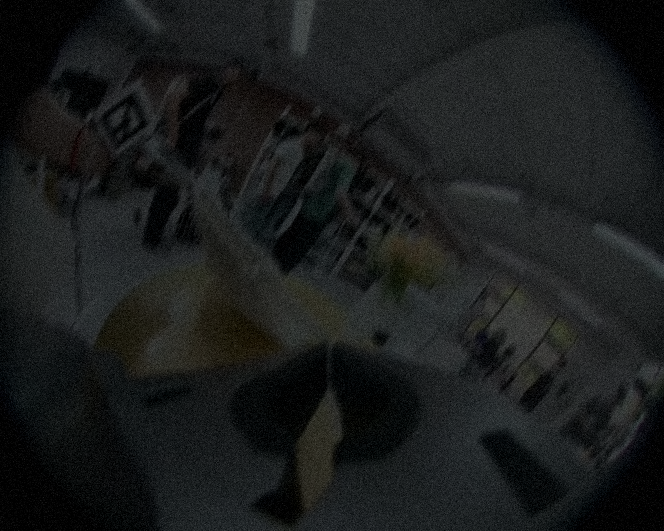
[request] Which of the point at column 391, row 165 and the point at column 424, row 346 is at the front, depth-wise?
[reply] the point at column 424, row 346
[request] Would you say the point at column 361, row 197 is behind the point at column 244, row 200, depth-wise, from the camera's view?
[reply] yep
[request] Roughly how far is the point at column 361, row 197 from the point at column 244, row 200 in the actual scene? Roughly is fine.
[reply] approximately 6 ft
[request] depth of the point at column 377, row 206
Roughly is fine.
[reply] approximately 9 ft
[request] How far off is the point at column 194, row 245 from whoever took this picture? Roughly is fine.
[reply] approximately 5 ft
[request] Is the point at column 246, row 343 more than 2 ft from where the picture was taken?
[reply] nope
